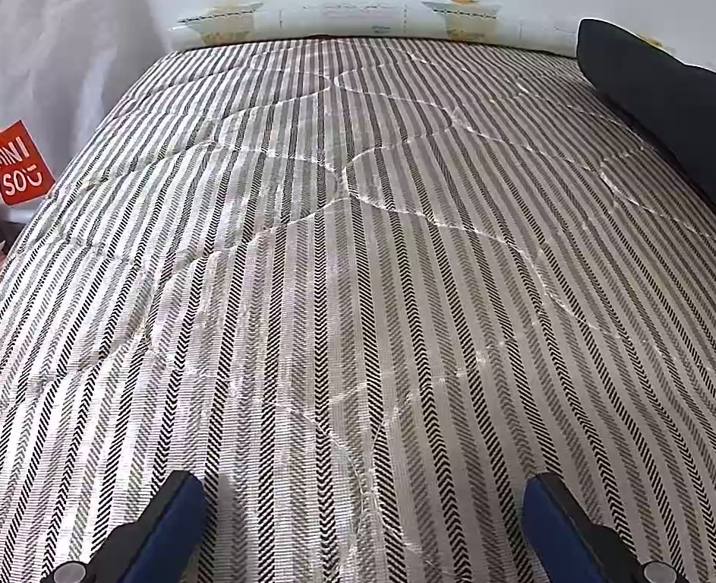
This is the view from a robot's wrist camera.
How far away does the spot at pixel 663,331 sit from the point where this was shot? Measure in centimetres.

15.3cm

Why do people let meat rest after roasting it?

Resting lets the juices settle back into the meat so it stays moist when cut.

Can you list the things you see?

A striped mattress, a red Miniso label, a dark object on the right, a pale roll-like object at the back, and two gripper fingers.

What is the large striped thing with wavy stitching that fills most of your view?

It looks like a quilted mattress.

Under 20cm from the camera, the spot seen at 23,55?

no

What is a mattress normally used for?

It is normally used for sleeping or lying on.

